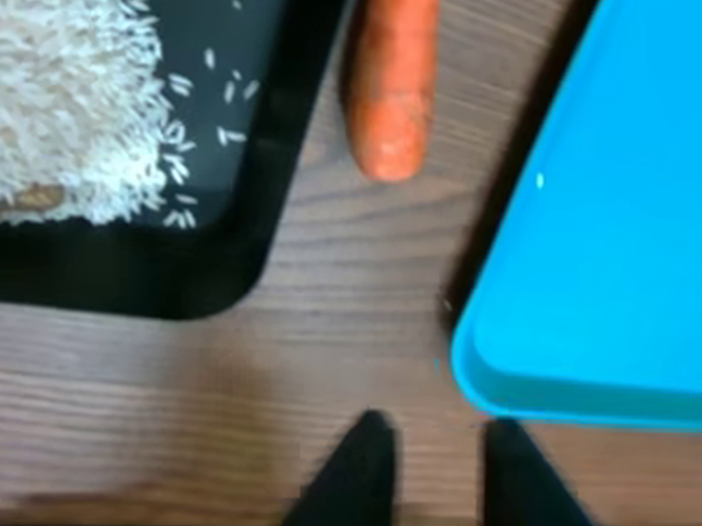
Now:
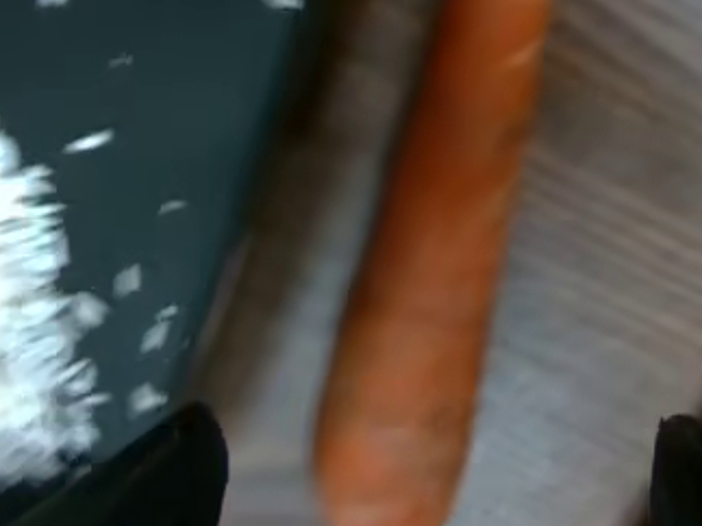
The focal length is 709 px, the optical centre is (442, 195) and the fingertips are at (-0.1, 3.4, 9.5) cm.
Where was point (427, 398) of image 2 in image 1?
[418, 78]
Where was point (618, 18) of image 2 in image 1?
out of view
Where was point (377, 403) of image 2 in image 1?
[394, 81]
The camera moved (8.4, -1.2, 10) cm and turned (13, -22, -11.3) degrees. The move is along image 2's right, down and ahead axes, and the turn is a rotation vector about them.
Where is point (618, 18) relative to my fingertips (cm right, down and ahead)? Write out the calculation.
Same point in image 1: out of view, so can't triangulate
Estimated depth ≈ 11.9 cm
Right of the camera = (x − centre x) × depth ÷ focal length = (618 − 442) × 11.9 ÷ 709 = 3.0 cm
Down from the camera = (y − centre y) × depth ÷ focal length = (18 − 195) × 11.9 ÷ 709 = -3.0 cm
Offset = (right, down, depth) − fingertips = (3.0, -3.0, 11.9) − (-0.1, 3.4, 9.5) = (3.1, -6.4, 2.4) cm
If I closed now, would that point be between the fingertips? no
